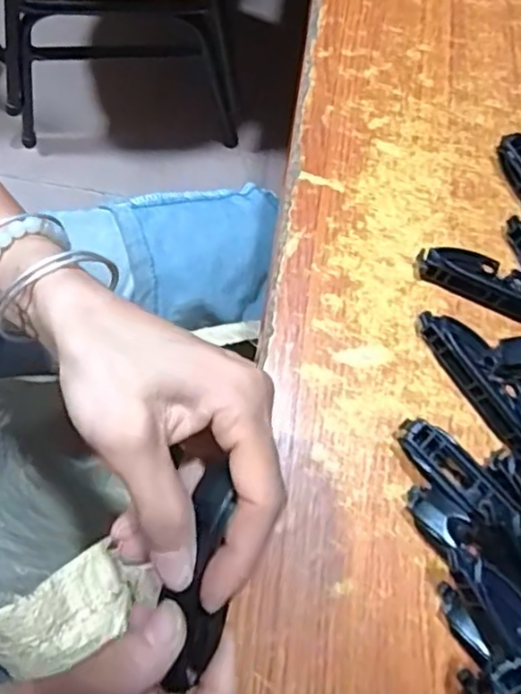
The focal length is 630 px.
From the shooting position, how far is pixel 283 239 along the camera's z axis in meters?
0.344

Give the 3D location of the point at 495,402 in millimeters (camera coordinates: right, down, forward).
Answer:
(108, 23, 321)

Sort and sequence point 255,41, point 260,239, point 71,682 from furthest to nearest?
point 255,41
point 260,239
point 71,682

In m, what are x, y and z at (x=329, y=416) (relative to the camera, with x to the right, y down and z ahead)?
(0.032, 0.031, 0.324)

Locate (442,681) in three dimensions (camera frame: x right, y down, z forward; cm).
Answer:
(7.3, 13.5, 30.1)

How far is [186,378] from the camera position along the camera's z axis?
22.1cm

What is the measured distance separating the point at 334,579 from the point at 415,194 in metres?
0.205

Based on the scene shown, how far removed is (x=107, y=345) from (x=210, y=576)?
0.085 m

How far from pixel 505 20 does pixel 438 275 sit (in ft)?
0.649

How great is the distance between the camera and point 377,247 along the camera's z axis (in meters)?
0.351

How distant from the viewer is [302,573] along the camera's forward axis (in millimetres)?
304

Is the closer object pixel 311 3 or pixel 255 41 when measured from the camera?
pixel 311 3

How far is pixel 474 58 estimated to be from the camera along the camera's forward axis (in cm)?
39.4

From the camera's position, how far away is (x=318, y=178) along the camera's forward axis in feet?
1.174

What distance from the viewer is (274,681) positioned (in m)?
0.291

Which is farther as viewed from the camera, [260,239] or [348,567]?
[260,239]

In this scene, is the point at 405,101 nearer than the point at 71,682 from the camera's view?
No

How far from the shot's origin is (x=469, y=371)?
32.4cm

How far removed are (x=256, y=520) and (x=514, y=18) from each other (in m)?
0.366

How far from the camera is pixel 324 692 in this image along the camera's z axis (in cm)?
29.1

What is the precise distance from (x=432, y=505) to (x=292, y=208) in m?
0.163

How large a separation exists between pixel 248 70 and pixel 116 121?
0.890 feet

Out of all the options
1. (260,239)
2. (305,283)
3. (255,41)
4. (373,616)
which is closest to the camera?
(373,616)
